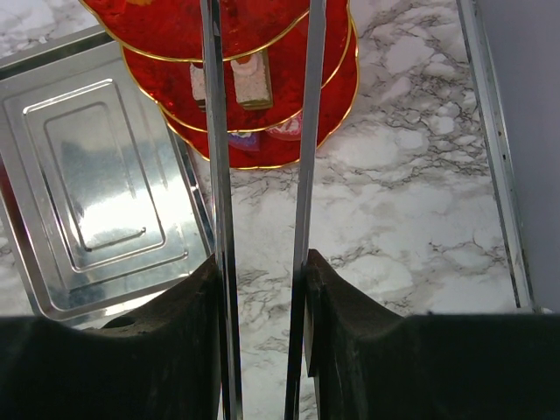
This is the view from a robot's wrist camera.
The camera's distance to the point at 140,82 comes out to 0.287 m.
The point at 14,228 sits 0.445 m from the camera.
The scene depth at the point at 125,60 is 0.282 m.
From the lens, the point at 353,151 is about 0.423 m away.
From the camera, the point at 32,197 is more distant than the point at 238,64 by 0.171 m.
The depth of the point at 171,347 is 0.067 m.
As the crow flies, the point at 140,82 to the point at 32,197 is 0.273 m.
